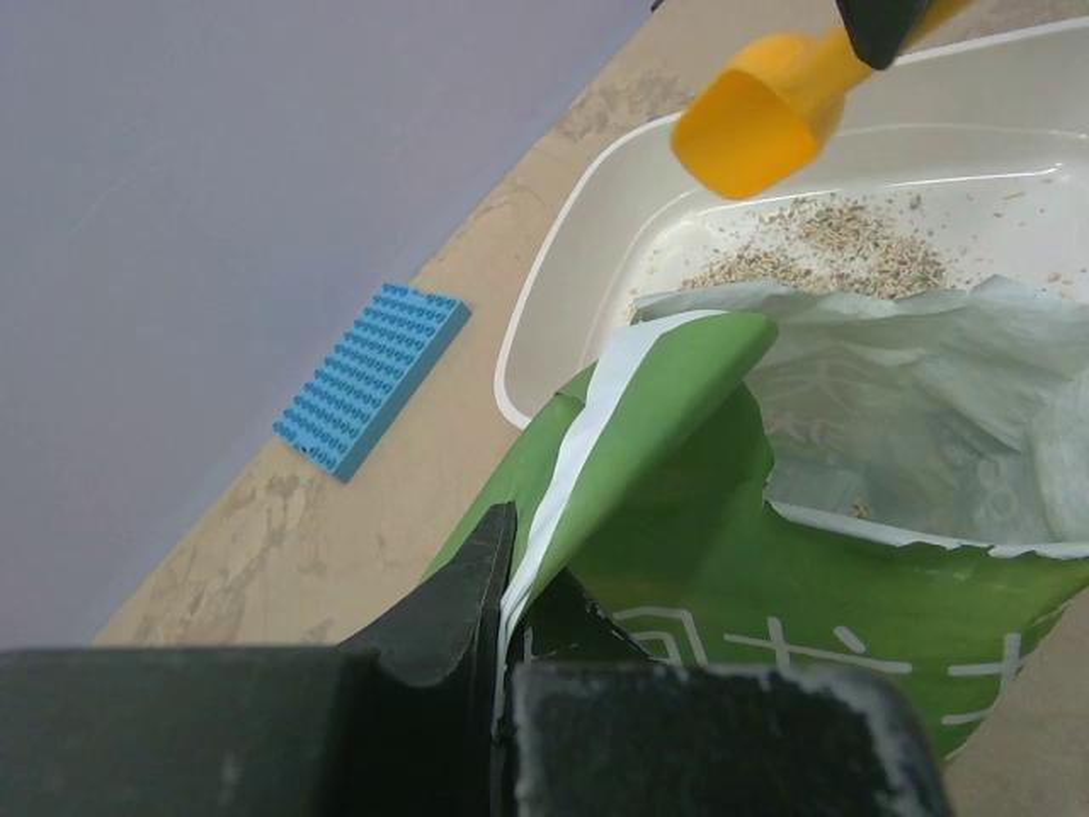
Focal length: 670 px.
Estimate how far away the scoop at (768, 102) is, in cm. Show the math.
True size ≈ 5.5 cm
Edge pixels: (729, 66), (820, 150)
Size in pixels = √((820 - 729)² + (150 - 66)²) = 124 px
Distance from the camera = focal length · true size / size in pixels = 670 · 5.5 / 124 = 29.7 cm
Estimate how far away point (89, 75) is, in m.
0.505
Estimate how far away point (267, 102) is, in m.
0.585
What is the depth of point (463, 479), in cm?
50.2
